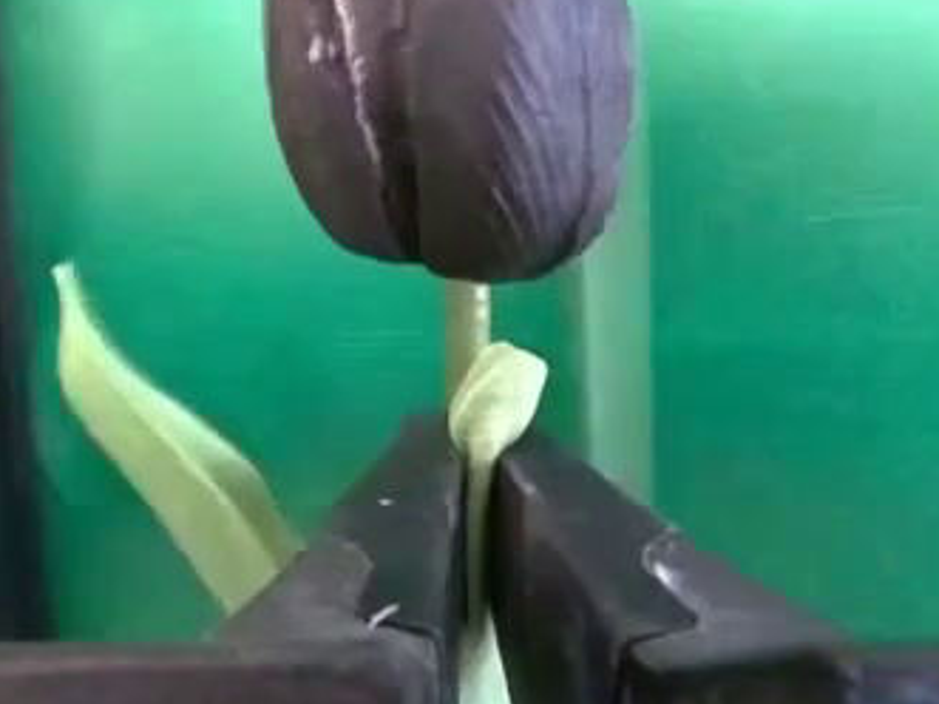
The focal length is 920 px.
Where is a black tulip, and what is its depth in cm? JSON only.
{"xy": [449, 18], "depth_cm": 8.0}
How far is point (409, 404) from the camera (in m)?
0.143
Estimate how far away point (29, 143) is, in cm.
15.5
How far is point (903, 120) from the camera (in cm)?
11.5
